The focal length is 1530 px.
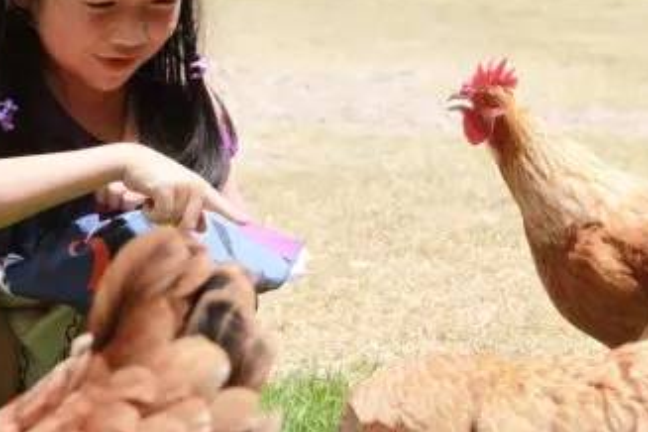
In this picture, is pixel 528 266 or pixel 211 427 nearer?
pixel 211 427

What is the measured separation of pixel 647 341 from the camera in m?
2.96

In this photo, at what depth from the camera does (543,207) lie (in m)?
4.22

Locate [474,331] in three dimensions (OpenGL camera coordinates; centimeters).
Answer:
(51, -39, -518)

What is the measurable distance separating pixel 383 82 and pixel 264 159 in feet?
9.80

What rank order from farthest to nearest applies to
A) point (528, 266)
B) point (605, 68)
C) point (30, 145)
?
1. point (605, 68)
2. point (528, 266)
3. point (30, 145)

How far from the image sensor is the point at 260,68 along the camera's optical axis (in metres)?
11.4

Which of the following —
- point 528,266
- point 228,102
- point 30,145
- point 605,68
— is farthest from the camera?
point 605,68

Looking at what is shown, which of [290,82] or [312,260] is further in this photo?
[290,82]

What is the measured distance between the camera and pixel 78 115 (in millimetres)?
3601

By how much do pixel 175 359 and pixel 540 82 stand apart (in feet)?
30.3

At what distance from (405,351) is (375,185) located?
267cm

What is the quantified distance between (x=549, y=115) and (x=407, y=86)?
145 centimetres

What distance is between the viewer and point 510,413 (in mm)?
2896

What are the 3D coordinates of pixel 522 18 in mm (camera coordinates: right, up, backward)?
(1941, 1933, -15050)

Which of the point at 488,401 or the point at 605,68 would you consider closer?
the point at 488,401

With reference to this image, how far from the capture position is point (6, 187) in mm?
3113

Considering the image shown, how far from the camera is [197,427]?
2169 mm

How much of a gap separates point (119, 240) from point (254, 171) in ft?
14.8

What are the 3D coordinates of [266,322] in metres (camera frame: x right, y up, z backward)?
(-0.20, -0.37, -5.28)

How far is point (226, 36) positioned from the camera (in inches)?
506

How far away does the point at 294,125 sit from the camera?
9249 millimetres

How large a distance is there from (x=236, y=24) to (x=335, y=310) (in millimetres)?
8548
